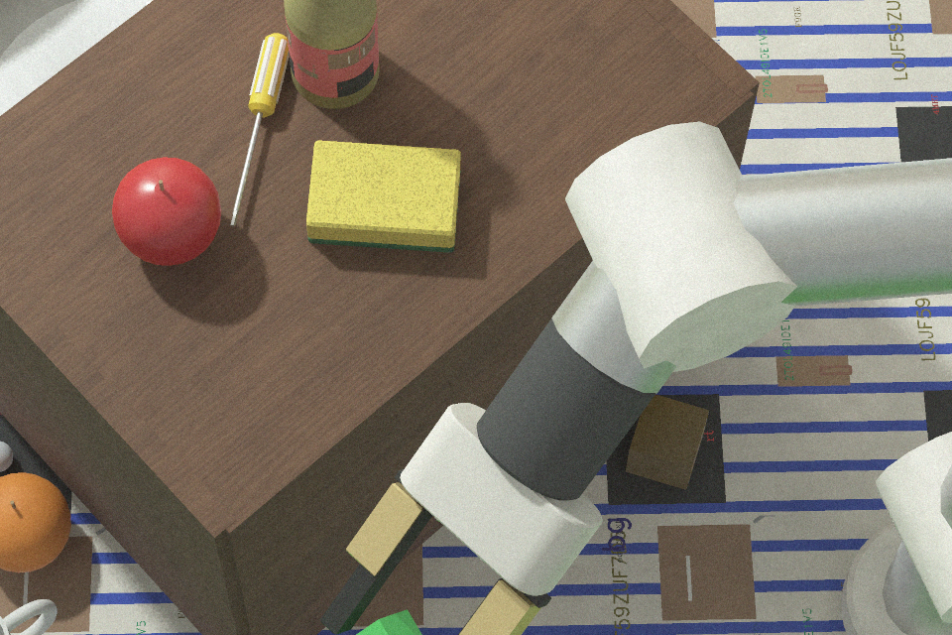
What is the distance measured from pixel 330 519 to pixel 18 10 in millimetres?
573

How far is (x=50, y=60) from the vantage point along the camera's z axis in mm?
2053

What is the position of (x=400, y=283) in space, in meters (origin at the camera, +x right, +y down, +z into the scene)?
(-0.047, -0.021, 1.665)

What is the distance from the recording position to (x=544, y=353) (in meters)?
1.418

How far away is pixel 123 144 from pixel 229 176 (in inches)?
2.81

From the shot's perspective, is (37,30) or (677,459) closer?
(677,459)

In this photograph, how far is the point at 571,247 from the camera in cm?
167.7

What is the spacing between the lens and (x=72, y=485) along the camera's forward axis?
1.921 m

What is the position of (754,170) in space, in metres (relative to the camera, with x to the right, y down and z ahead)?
(0.213, -0.113, 2.055)

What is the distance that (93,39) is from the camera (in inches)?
81.17

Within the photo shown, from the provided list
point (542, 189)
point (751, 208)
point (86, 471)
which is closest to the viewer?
point (751, 208)

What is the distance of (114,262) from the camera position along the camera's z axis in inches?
65.66

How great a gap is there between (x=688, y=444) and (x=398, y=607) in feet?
0.777

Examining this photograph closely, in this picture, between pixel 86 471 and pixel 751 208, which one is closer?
pixel 751 208

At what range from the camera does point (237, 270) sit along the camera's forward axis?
1.667 metres

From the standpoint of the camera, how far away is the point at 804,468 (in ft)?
6.423

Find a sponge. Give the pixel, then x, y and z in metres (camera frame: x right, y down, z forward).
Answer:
(384, 196), at (-0.057, -0.074, 1.658)

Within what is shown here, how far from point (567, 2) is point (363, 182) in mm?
196
